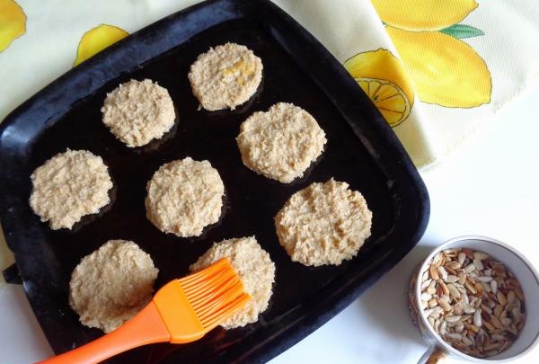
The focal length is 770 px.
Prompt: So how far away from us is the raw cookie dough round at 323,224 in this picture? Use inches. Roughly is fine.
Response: 22 inches

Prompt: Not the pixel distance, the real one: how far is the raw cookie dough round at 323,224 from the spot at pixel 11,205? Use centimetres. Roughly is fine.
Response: 22 centimetres

